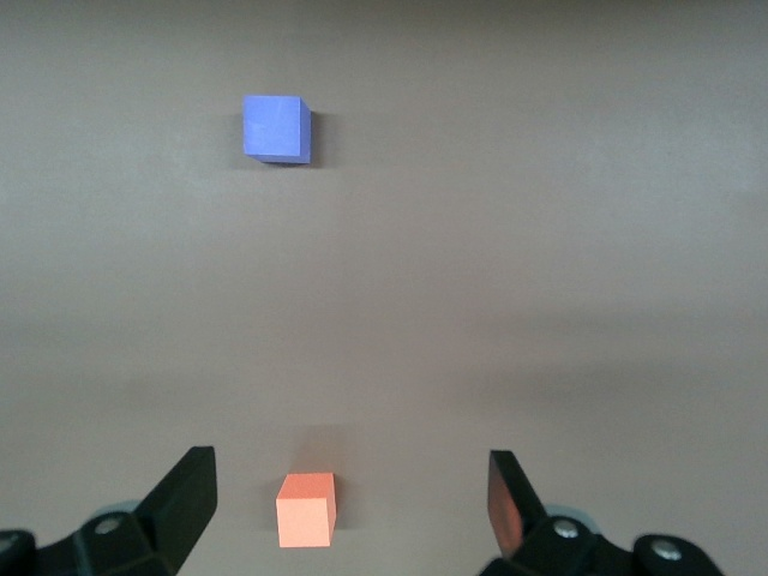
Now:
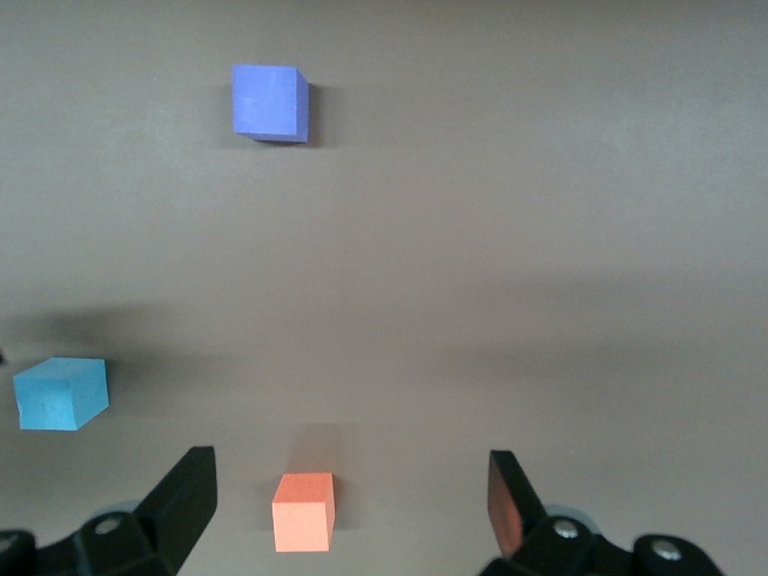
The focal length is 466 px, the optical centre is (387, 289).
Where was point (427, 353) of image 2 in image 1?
[422, 356]
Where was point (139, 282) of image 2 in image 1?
[155, 292]
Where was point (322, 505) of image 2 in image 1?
[323, 501]
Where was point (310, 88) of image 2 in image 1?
[312, 115]
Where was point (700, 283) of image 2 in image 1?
[674, 289]
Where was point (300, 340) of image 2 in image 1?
[303, 345]
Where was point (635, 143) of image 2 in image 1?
[608, 161]
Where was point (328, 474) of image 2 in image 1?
[329, 474]
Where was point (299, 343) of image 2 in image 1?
[302, 348]
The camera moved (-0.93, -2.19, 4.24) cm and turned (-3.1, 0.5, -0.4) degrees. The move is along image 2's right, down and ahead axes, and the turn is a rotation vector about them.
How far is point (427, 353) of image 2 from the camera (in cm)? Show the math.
In image 1: (422, 356)
Lens distortion: small
With the camera's turn undone = (422, 356) rotated by (3.1, -0.5, 0.4) degrees = (417, 331)
Shift in y = 331 - 353 = -22 px
Pixels from centre = 331 - 289 = 42 px
Depth = (focal length * move down - pixels from centre * move ahead) / shift = (466 * (-2.19) - 42 * 4.24) / (-22) = (-1020.54 - 178.08) / (-22) = -1198.62 / (-22) = 54.5 cm
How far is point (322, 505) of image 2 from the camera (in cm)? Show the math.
In image 1: (323, 501)
Lens distortion: small
With the camera's turn undone = (323, 501) rotated by (3.1, -0.5, 0.4) degrees = (319, 471)
Shift in y = 471 - 505 = -34 px
Pixels from centre = 471 - 289 = 182 px
Depth = (focal length * move down - pixels from centre * move ahead) / shift = (466 * (-2.19) - 182 * 4.24) / (-34) = (-1020.54 - 771.68) / (-34) = -1792.22 / (-34) = 52.7 cm
